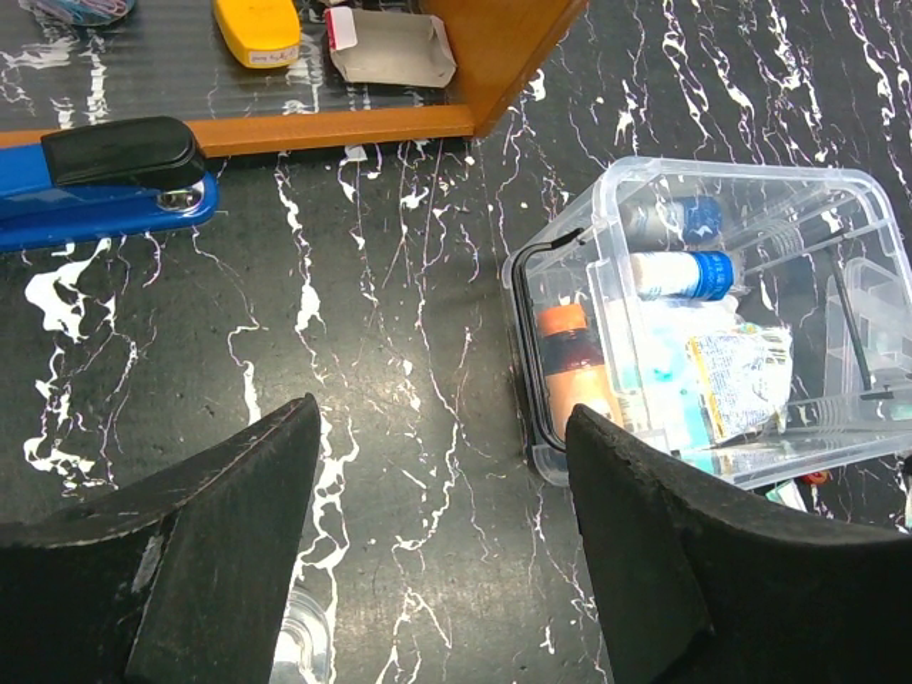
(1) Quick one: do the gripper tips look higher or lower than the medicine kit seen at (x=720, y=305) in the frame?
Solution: Lower
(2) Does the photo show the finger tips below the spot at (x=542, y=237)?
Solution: Yep
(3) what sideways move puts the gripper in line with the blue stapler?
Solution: 14.8 centimeters left
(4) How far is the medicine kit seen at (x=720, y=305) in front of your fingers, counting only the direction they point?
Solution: 21.2 centimeters
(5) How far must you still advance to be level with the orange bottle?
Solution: 12.8 centimeters
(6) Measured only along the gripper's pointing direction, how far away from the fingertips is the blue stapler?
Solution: 14.0 centimeters
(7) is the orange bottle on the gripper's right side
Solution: Yep
